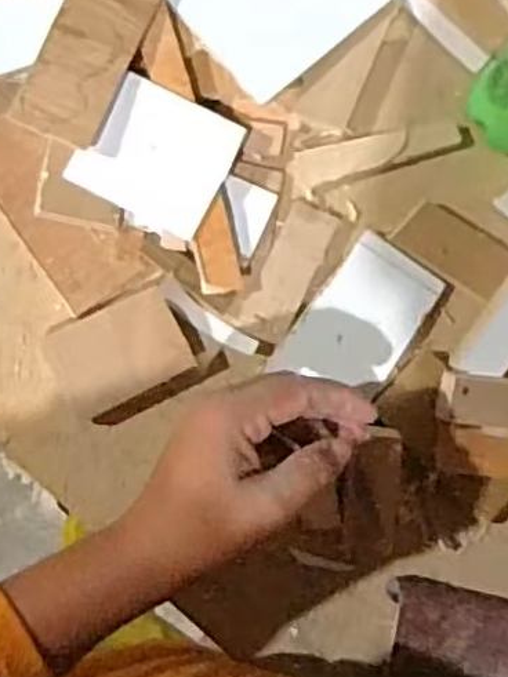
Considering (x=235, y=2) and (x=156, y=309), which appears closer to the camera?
(x=156, y=309)

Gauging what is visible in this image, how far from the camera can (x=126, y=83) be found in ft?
1.498

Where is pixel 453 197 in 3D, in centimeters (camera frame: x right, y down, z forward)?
(11.3, -8.2, 49.8)

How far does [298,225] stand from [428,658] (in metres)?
0.248

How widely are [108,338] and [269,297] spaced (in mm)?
96

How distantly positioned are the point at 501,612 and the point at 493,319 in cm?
16.0

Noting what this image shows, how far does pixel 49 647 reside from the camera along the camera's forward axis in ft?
1.159

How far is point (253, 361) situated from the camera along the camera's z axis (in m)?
0.472

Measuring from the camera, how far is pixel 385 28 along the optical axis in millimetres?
494

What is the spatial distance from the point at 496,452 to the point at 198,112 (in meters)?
0.254

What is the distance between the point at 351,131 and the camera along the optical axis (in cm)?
49.5

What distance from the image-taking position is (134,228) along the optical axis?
1.522ft

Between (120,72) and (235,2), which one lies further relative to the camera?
(235,2)

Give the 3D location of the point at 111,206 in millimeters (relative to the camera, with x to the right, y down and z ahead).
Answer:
(-83, -77, 459)

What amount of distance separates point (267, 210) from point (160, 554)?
214 mm

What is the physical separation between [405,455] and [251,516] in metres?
0.140

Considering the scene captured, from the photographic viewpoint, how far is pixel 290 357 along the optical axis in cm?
46.7

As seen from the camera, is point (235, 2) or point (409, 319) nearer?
point (409, 319)

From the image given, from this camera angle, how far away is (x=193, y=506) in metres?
0.364

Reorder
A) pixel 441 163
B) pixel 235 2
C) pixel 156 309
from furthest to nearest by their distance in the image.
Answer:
pixel 235 2 > pixel 441 163 > pixel 156 309

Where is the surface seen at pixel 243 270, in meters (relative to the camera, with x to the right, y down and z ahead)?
(-0.007, -0.039, 0.472)

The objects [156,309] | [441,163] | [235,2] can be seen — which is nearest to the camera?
[156,309]

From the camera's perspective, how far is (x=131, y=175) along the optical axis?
0.459m
